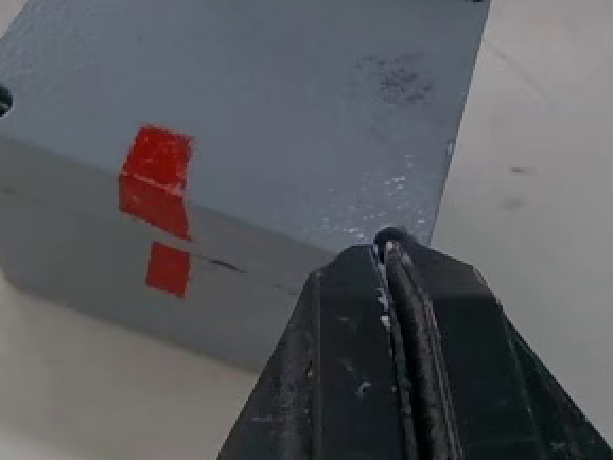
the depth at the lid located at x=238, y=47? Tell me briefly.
From the viewpoint of this photo, the lid located at x=238, y=47 is 0.144 metres away.
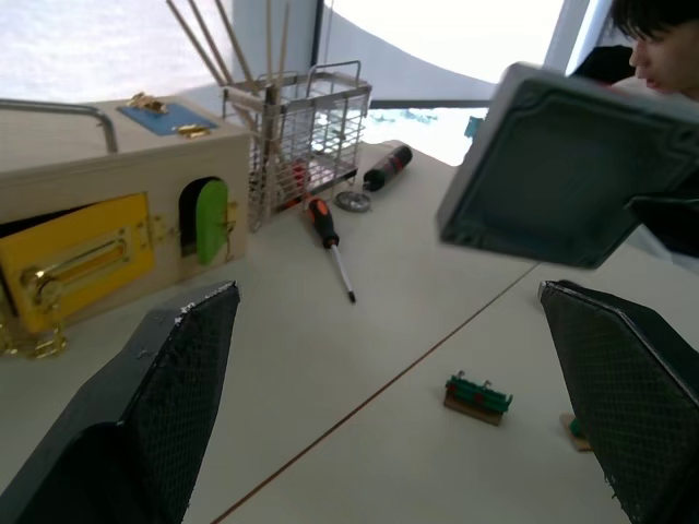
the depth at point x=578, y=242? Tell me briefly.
From the viewpoint of this photo, point x=578, y=242 is 0.191 metres away.
